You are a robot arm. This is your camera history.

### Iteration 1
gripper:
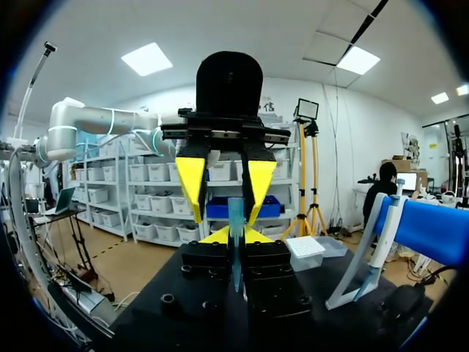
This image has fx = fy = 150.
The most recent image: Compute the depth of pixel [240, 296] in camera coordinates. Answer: The distance between the lens and pixel [240, 296] is 0.31m.
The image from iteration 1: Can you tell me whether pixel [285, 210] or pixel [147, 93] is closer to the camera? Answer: Between pixel [285, 210] and pixel [147, 93], the lens is nearest to pixel [285, 210].

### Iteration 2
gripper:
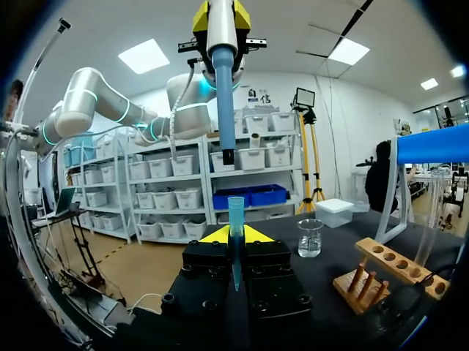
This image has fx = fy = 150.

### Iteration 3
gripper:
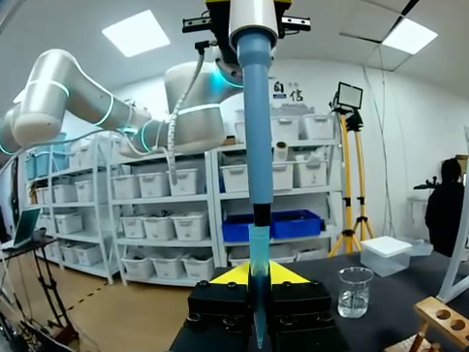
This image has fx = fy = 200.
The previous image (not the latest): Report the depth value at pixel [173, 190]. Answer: Pixel [173, 190] has a depth from the camera of 2.06m.
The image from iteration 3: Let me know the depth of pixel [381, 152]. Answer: From the lens, pixel [381, 152] is about 2.09m away.
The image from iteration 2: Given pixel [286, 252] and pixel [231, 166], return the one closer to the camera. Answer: For pixel [286, 252] versus pixel [231, 166], closer to the camera is pixel [286, 252].
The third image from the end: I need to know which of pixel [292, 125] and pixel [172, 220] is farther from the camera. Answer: As for pixel [292, 125] and pixel [172, 220], the farther away is pixel [172, 220].
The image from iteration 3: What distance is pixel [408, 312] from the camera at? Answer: Along the camera's viewing axis, pixel [408, 312] is 0.20m out.
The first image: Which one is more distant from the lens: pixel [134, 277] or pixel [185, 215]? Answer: Comparing pixel [185, 215] and pixel [134, 277], the more distant object is pixel [185, 215].
